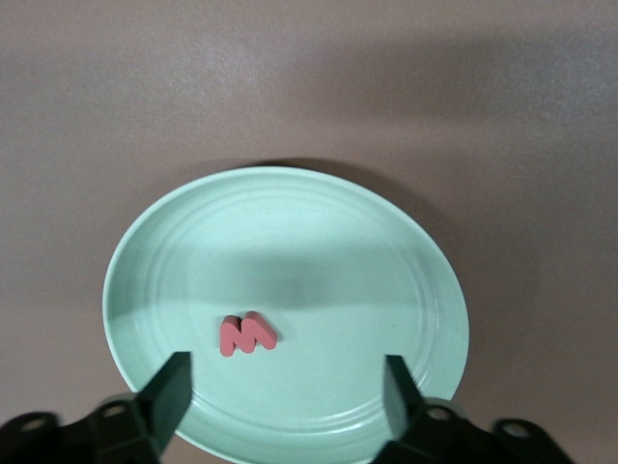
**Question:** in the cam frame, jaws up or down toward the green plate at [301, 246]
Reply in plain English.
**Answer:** It has to go up to point at the green plate.

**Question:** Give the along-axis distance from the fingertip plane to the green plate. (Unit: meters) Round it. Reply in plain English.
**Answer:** I'd say 0.05 m.

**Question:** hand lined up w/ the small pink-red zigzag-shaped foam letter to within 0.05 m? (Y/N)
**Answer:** Y

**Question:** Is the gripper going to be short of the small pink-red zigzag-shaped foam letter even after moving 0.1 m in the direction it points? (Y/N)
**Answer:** N

